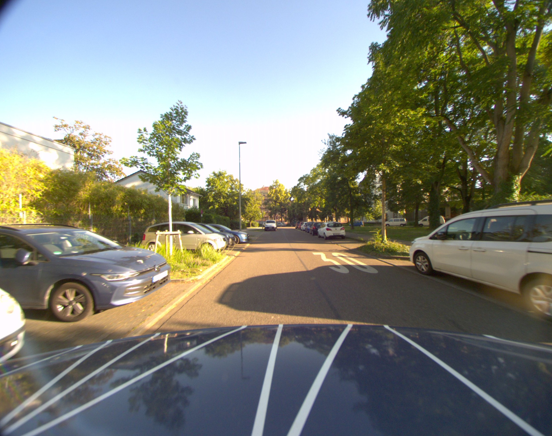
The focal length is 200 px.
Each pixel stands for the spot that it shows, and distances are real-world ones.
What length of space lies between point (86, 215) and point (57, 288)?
352 inches

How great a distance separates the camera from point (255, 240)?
60.7 ft

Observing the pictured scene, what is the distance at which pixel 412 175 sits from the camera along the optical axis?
28.2ft

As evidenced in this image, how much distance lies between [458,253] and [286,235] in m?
18.0

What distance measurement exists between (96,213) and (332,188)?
919 inches

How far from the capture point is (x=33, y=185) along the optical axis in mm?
7619

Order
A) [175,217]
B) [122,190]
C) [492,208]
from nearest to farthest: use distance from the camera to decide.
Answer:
1. [122,190]
2. [492,208]
3. [175,217]

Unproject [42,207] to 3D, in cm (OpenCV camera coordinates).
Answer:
(-885, -41, 803)

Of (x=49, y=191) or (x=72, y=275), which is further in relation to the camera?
(x=49, y=191)

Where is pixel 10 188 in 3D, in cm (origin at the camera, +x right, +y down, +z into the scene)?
(-889, -98, 715)

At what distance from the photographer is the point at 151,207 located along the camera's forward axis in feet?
47.5

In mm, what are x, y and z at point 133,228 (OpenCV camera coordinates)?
(-8708, 631, 12803)

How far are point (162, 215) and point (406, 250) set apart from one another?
1633cm

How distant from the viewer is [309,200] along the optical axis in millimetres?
70041

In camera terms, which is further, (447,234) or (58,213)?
(58,213)

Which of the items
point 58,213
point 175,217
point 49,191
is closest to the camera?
point 49,191

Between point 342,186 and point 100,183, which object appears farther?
point 342,186

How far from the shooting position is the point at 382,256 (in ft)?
28.1

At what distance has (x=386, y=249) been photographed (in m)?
9.10

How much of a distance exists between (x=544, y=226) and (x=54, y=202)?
14.0m

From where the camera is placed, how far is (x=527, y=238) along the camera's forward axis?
3312 millimetres

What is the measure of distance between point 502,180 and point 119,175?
46121 millimetres

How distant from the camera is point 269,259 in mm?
9052
